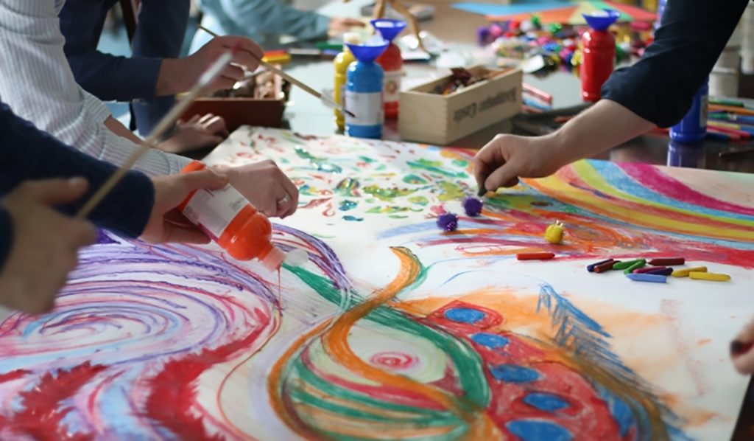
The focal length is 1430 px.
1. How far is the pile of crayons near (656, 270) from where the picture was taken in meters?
1.69 metres
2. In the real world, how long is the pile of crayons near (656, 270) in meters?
0.17 metres
